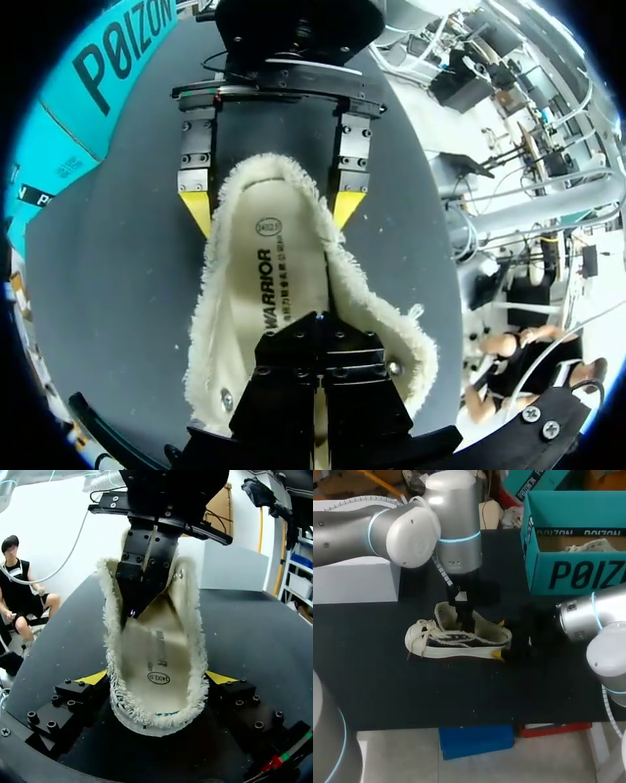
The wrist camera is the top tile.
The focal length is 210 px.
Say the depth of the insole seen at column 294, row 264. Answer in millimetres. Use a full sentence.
The estimated depth of the insole seen at column 294, row 264 from the camera is 125 mm.

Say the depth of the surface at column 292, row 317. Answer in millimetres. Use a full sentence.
The estimated depth of the surface at column 292, row 317 from the camera is 122 mm.

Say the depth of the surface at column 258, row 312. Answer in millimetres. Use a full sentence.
The estimated depth of the surface at column 258, row 312 from the camera is 120 mm.

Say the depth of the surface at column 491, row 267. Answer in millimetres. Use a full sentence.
The estimated depth of the surface at column 491, row 267 from the camera is 878 mm.

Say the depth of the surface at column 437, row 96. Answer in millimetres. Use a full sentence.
The estimated depth of the surface at column 437, row 96 from the camera is 1391 mm.

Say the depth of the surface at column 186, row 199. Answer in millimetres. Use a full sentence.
The estimated depth of the surface at column 186, row 199 from the camera is 101 mm.

